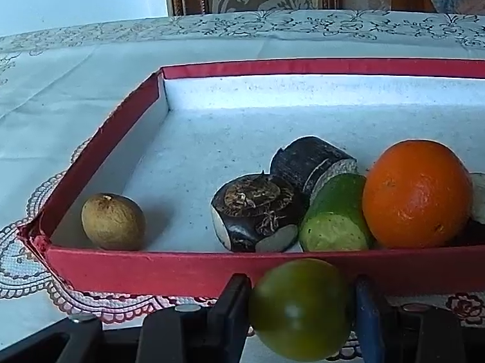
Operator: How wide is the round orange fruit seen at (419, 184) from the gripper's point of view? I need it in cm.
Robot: 4.0 centimeters
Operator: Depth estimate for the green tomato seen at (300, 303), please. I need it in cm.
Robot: 13.6 centimeters
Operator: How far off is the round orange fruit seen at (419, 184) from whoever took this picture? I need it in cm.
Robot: 16.6 centimeters
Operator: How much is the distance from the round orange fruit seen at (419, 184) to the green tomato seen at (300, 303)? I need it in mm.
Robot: 61 millimeters
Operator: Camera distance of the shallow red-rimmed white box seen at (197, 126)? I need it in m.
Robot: 0.325 meters
